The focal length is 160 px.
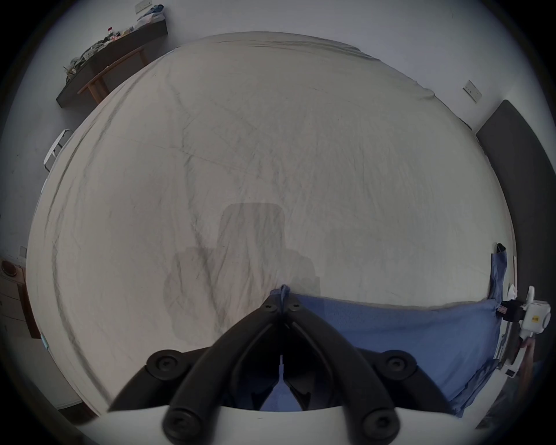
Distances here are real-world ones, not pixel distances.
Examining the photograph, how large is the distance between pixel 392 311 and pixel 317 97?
0.990ft

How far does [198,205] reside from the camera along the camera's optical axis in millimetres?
134

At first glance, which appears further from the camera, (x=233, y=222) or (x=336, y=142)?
(x=336, y=142)

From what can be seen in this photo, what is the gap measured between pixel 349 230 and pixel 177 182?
0.17 meters

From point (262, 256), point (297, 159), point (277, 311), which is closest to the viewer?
point (277, 311)

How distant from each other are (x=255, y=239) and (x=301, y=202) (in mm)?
51

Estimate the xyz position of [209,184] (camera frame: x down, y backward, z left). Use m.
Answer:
(-0.036, -0.142, 0.064)

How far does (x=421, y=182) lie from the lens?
0.561ft

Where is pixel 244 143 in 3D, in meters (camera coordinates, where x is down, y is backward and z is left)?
(-0.086, -0.161, 0.036)

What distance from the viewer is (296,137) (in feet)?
0.56

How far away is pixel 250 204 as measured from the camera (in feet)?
0.45

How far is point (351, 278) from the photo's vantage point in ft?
0.41

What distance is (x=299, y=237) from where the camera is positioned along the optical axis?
0.433 feet

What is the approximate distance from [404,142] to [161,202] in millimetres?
347

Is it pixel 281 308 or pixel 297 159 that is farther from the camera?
pixel 297 159

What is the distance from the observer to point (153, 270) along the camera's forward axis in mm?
112

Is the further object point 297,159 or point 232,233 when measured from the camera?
point 297,159

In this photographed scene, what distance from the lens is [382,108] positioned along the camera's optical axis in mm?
228

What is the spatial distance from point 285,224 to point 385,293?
0.364 ft

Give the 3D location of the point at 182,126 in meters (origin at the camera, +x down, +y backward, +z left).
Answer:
(-0.126, -0.168, 0.125)

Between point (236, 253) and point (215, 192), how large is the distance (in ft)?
0.19

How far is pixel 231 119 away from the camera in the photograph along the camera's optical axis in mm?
174

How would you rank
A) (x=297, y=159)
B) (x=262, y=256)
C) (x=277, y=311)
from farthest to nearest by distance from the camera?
(x=297, y=159)
(x=262, y=256)
(x=277, y=311)
